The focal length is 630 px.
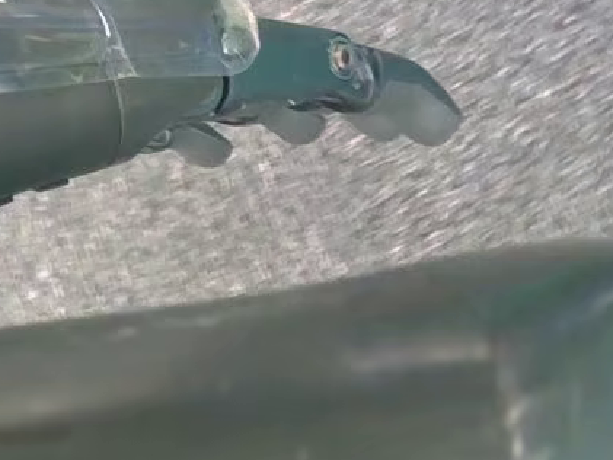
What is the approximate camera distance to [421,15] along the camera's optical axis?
640 millimetres

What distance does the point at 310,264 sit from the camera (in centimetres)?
65.0

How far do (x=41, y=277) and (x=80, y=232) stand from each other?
7.6 cm

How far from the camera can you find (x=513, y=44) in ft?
2.013

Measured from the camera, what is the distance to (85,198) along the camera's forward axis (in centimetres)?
73.4

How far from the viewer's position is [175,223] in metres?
0.699

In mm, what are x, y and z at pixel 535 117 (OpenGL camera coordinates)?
(219, 108, -602)

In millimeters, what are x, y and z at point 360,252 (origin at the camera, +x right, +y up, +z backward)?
(55, -23, -637)

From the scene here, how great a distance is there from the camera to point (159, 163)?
0.711 meters

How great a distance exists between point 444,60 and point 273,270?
0.275 metres

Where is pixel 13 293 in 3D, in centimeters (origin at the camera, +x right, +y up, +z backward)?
(-35.2, -7.7, -75.7)

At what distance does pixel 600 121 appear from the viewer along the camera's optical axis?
1.921 feet

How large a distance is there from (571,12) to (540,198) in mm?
181

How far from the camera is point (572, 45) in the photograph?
1.964ft

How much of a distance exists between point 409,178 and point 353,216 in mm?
68

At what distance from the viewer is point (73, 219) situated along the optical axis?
737mm

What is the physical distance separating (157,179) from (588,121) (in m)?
0.450

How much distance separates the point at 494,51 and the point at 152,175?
0.386 m
